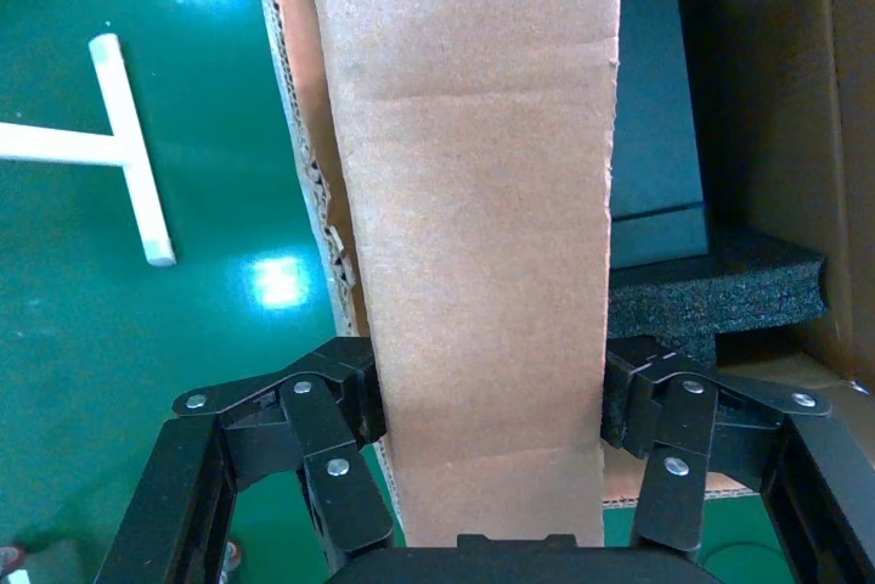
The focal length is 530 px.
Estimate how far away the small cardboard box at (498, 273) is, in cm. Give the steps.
Real span ≈ 5.4 cm
Edge pixels: (361, 273), (605, 273)
Span in the image = 605 − 361 = 244 px
Distance from the camera = focal length × real span ÷ span in the image = 530 × 5.4 ÷ 244 = 11.7 cm
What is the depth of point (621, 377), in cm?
12.8
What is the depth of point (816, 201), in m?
0.36
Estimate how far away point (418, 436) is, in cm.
13.4
